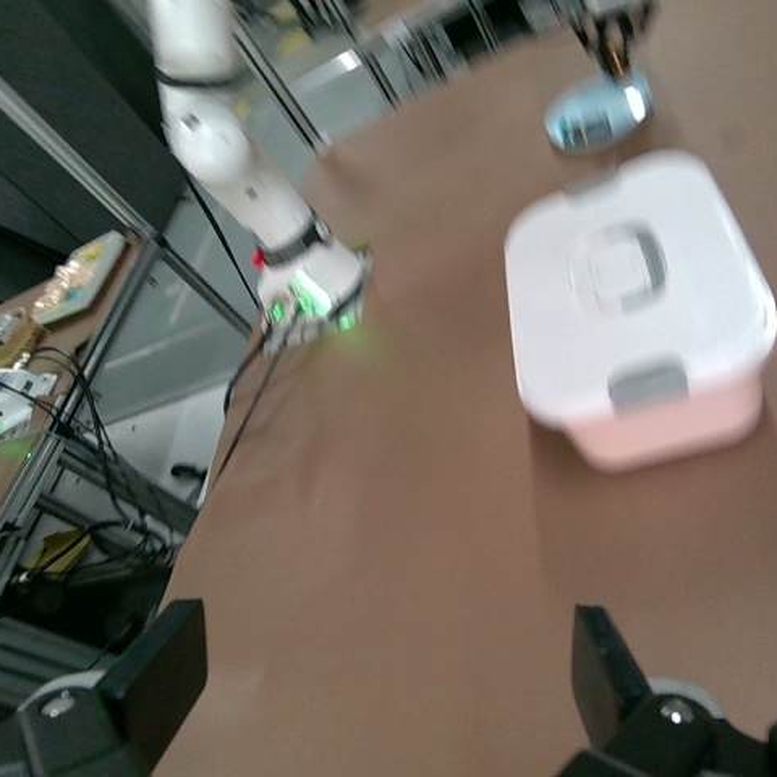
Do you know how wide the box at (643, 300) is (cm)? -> 24 centimetres
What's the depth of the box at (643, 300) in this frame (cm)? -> 61 centimetres or so.
